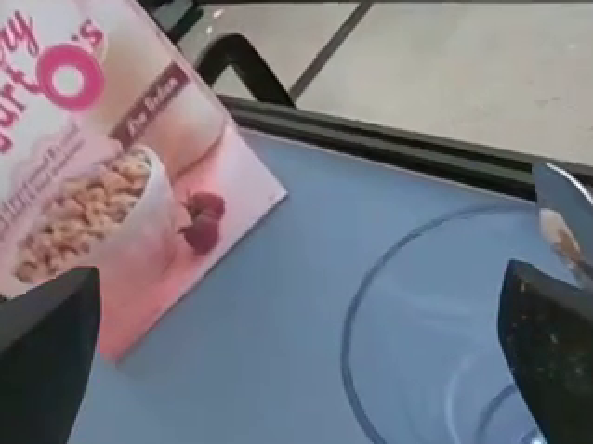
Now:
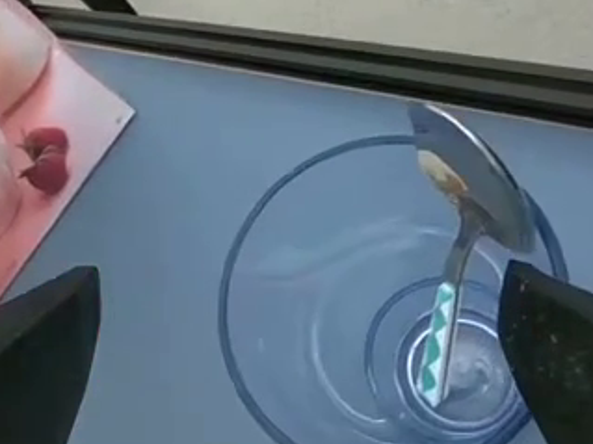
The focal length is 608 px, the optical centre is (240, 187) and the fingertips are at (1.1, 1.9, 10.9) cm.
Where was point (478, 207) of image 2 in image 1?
[590, 268]
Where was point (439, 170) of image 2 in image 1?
[555, 228]
